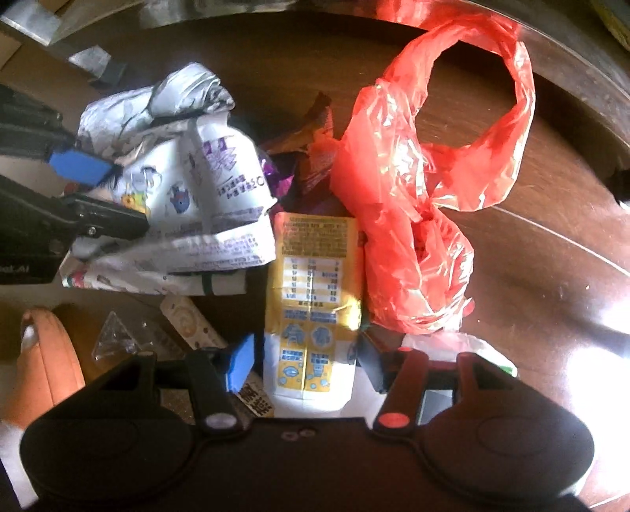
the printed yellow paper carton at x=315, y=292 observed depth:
14.6 cm.
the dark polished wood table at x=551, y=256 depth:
16.9 cm.
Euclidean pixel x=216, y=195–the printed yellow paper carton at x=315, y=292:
6.7 cm.
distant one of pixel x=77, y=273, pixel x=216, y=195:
Pixel x=77, y=273.
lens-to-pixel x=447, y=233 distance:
15.0 cm.
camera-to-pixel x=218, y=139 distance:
12.0 cm.
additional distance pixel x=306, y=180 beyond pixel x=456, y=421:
12.1 cm.
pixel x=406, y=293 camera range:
13.3 cm.
